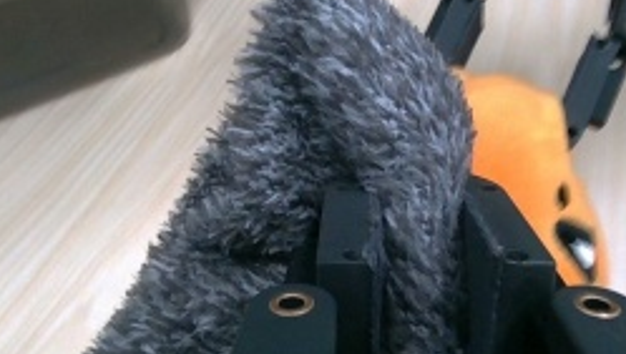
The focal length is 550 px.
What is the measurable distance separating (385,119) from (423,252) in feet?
0.08

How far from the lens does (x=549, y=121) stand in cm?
13.4

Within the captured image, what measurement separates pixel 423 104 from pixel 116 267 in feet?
0.68

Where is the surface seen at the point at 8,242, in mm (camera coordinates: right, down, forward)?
(-144, 31, 273)

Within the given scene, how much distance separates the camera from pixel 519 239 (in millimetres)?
79

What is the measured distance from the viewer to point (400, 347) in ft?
0.28

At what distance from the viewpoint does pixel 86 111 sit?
33.0cm

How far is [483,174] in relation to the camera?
0.414 feet

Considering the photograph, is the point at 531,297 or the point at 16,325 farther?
the point at 16,325

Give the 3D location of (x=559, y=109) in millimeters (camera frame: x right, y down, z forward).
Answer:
(67, -19, 143)

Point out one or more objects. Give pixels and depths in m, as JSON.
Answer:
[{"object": "grey fuzzy cover", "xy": [358, 116], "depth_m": 0.093}]

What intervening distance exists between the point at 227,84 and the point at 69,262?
137mm

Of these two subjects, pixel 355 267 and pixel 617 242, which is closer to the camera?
pixel 355 267

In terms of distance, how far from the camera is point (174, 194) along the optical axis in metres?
0.29

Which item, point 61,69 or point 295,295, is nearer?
point 295,295

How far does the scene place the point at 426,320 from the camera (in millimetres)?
85

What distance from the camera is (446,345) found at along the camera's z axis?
0.279 ft
